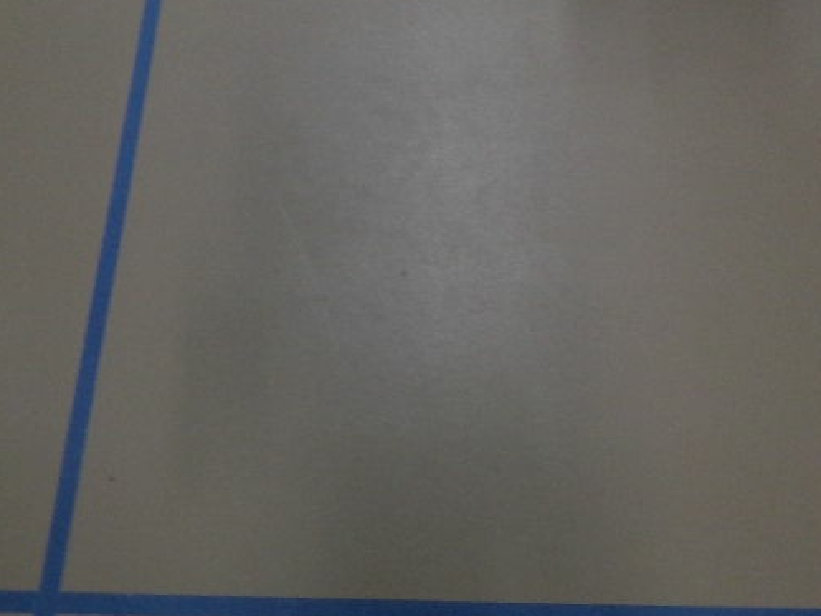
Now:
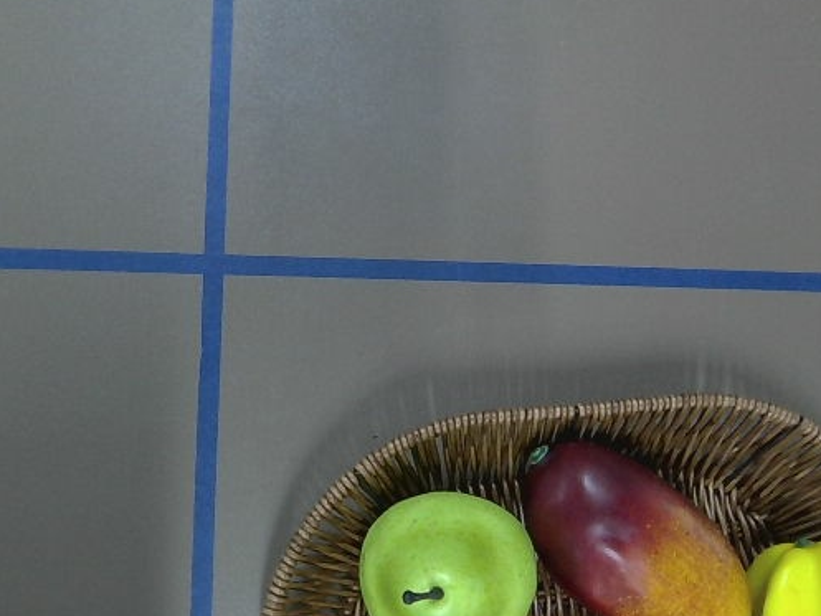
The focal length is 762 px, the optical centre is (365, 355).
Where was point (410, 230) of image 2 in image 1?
out of view
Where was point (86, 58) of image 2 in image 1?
[721, 392]
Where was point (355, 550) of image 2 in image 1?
out of view
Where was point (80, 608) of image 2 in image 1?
out of view
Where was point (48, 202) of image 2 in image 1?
[704, 550]
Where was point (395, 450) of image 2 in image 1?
out of view
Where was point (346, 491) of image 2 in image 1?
out of view
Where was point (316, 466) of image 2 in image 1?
out of view
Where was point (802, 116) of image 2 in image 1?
out of view
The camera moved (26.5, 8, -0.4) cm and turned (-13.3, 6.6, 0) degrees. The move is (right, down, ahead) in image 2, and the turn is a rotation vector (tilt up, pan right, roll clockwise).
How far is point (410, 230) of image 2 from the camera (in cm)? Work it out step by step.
In image 1: out of view, so can't triangulate
Depth by eye ≈ 38.4 cm
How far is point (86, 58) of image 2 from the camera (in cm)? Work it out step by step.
In image 1: (721, 392)
Lens distortion: small
Without the rotation = (721, 392) rotated by (13.3, -6.6, 0) degrees = (623, 216)
Parallax in x = 623 - 86 = 537 px
Pixels from centre = 623 - 365 = 258 px
Depth = (focal length × move right - pixels from centre × move ahead) / parallax = (762 × 26.5 - 258 × (-0.4)) / 537 = (20193 - (-103.2)) / 537 = 20296.2 / 537 = 37.8 cm
